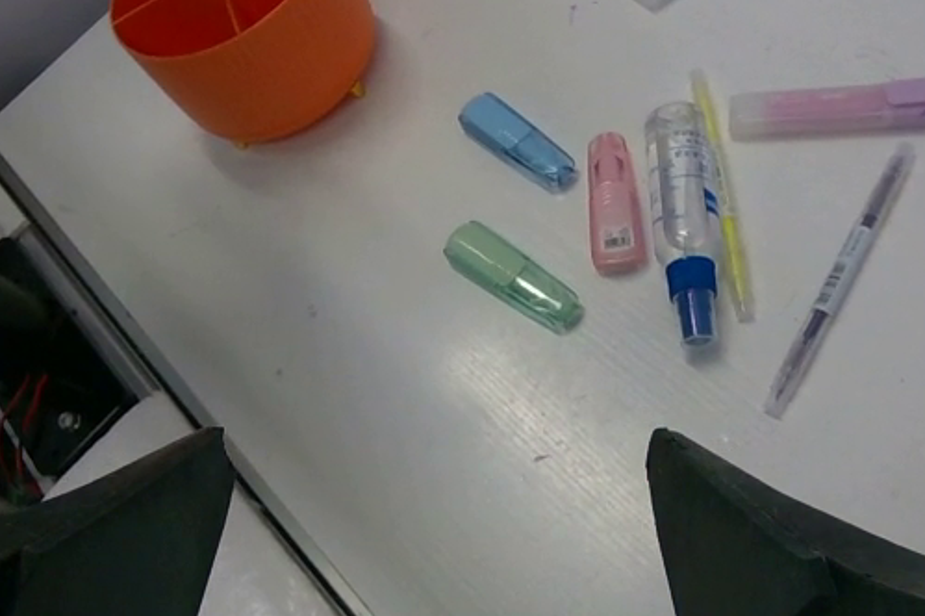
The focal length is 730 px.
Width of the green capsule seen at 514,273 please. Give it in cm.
2.7 cm.
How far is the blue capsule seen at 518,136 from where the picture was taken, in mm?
415 mm.
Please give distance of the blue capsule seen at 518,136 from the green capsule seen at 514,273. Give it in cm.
8.9 cm.
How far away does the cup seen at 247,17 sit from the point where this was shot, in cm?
42.6 cm.
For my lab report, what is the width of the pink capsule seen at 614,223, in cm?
2.7 cm.
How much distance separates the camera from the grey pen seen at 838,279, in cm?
33.4 cm.
